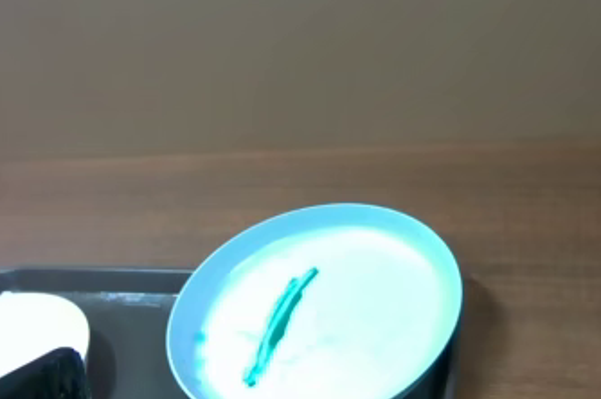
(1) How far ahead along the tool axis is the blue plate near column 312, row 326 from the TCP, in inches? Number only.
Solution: 8.6
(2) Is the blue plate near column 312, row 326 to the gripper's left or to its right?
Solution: left
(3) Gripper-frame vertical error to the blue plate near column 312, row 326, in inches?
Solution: down: 6.9
